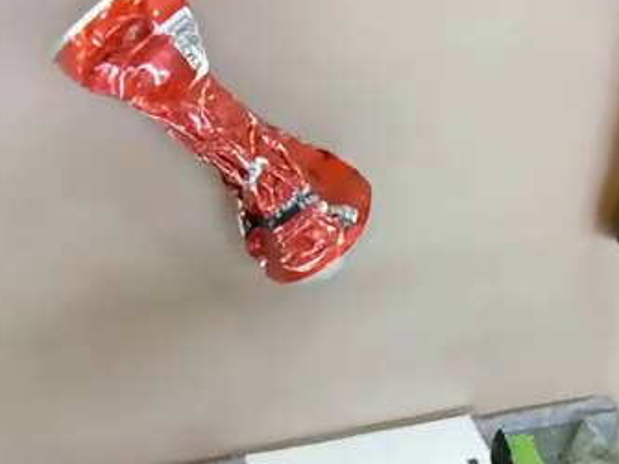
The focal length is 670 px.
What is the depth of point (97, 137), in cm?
25.0
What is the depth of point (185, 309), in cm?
27.5
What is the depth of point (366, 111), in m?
0.26
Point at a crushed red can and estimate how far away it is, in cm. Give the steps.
Location: (133, 50)
Edge pixels: (100, 4), (347, 251)
Apparent span = √((347 − 100)² + (251 − 4)²) = 349 px
Real span ≈ 11.5 cm
Depth = focal length × real span ÷ apparent span = 670 × 11.5 ÷ 349 = 22.1 cm
